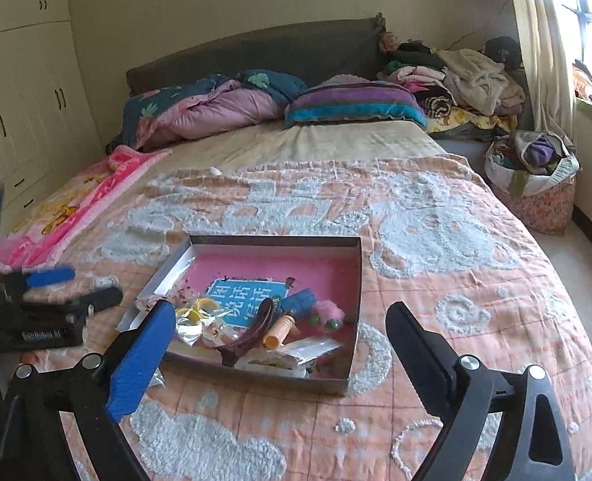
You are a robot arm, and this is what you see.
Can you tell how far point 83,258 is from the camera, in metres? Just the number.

0.517

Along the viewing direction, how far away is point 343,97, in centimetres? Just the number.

105.7

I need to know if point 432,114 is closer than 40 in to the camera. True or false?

False.

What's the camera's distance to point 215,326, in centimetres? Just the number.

30.4

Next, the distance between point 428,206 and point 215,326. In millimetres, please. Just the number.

440

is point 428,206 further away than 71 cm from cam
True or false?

False.

